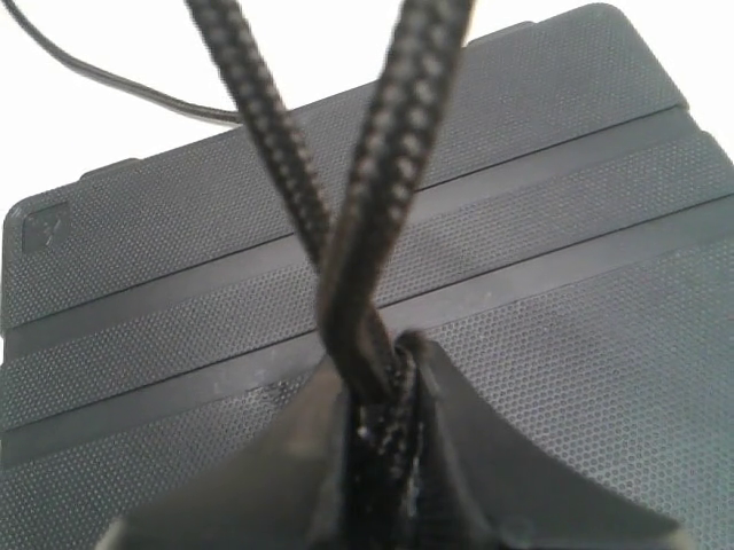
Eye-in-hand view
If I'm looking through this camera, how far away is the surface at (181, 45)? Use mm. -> Roughly 335 mm.
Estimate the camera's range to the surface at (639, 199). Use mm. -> The camera is 184 mm from the surface at (639, 199).
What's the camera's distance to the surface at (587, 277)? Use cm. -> Roughly 17.6 cm from the viewpoint.
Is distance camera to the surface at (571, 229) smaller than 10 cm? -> No.
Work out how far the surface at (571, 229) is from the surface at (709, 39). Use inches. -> Around 7.0 in, point to point.
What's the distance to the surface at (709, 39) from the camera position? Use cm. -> That's 28.5 cm.
